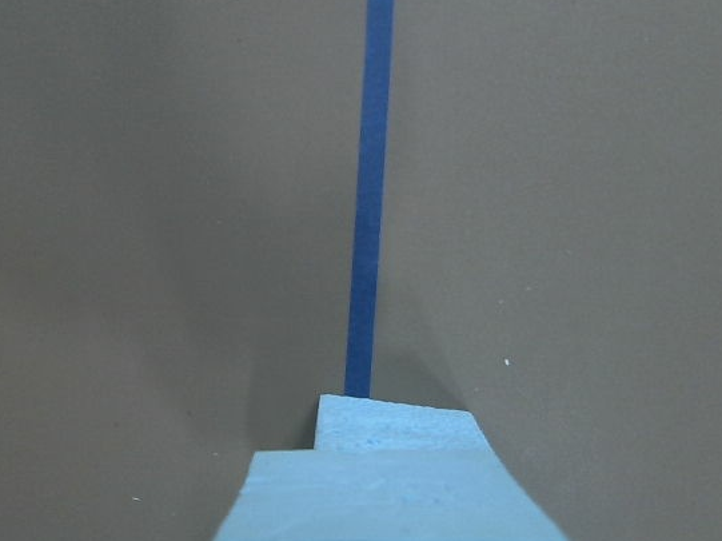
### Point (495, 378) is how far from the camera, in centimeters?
Roughly 24.4 cm

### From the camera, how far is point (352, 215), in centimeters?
Roughly 23.7 cm

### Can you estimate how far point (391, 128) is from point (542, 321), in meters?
Roughly 0.094 m

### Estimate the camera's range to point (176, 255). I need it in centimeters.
Roughly 23.6 cm

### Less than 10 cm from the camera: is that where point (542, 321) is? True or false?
False

